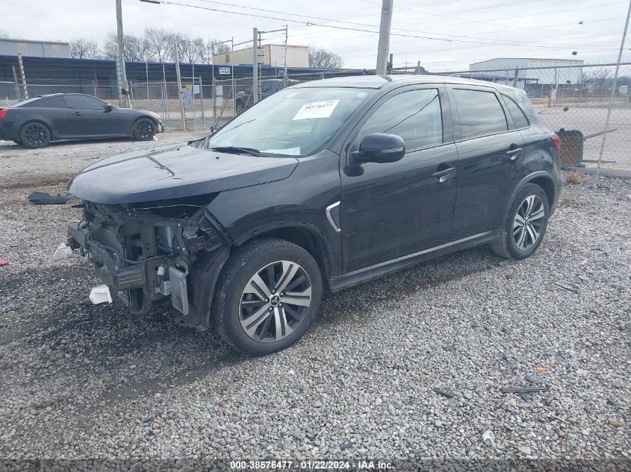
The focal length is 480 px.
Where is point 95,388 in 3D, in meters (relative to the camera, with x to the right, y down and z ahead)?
(-1.36, 0.94, 2.93)

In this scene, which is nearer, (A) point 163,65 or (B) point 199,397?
(B) point 199,397

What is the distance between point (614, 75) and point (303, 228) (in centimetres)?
721

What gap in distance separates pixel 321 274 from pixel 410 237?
34.3 inches

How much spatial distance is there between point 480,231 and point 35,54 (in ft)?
149

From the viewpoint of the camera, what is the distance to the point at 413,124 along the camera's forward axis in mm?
3928

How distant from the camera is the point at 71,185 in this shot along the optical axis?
11.1 feet

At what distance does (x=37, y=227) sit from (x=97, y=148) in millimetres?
8159

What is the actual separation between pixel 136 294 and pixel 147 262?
0.28 m

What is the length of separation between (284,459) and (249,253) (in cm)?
125

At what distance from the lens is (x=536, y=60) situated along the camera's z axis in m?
41.4

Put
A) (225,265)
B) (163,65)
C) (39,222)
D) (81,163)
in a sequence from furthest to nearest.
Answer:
1. (163,65)
2. (81,163)
3. (39,222)
4. (225,265)

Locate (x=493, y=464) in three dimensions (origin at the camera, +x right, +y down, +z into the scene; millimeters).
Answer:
(884, 1136, 2359)

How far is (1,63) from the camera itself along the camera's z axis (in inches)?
1272

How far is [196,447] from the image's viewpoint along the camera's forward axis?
247 cm

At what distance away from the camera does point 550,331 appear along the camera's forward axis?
142 inches

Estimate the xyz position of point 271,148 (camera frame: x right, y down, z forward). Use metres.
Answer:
(-0.34, -0.68, 3.69)

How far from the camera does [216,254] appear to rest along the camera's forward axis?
2.98 metres

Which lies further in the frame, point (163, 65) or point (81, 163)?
point (163, 65)

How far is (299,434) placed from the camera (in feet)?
8.41

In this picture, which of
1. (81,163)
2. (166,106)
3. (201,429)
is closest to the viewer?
(201,429)

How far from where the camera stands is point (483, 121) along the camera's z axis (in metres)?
4.45
